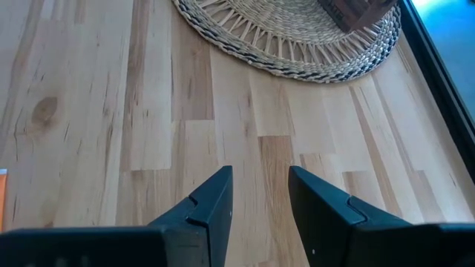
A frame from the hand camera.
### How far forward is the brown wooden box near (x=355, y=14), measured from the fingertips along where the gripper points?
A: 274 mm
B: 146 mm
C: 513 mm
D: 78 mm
A

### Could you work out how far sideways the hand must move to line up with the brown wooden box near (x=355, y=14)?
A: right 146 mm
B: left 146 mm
A

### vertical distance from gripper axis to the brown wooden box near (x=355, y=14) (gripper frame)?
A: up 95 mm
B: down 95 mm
A

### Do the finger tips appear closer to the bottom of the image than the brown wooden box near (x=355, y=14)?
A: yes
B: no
A

